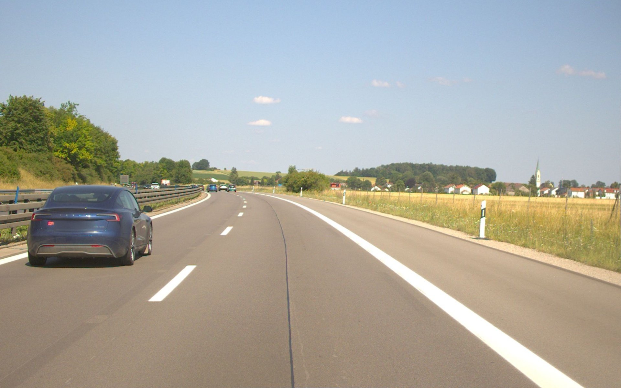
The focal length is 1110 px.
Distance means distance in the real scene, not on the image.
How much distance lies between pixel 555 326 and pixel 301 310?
301 centimetres

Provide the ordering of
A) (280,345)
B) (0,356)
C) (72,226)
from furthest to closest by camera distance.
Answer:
1. (72,226)
2. (280,345)
3. (0,356)

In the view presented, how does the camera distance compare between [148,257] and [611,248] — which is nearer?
[148,257]

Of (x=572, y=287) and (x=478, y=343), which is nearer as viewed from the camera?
(x=478, y=343)

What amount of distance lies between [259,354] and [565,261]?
13.0 metres

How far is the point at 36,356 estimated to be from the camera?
9610mm

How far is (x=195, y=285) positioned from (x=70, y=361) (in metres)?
6.71

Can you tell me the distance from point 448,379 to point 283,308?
4883 millimetres

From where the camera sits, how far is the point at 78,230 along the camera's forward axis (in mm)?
16890

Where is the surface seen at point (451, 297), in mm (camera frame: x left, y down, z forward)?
(-1878, 1407, 14605)

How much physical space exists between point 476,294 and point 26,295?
6038 mm

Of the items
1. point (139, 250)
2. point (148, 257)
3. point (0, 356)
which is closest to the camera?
point (0, 356)

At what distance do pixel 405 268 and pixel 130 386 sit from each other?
11.5m

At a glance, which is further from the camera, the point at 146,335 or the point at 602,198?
the point at 602,198

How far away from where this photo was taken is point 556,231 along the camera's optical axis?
31352mm

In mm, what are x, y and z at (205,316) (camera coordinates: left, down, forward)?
(1160, 1420, 12525)

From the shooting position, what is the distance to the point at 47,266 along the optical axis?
17.0 meters

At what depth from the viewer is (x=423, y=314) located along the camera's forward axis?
42.4ft

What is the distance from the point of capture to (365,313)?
1284cm

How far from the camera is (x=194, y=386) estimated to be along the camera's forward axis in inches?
323

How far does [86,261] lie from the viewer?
16.9 m

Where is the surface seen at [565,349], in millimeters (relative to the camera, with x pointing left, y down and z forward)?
(-2363, 1458, 10189)

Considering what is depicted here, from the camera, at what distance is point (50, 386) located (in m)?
8.17
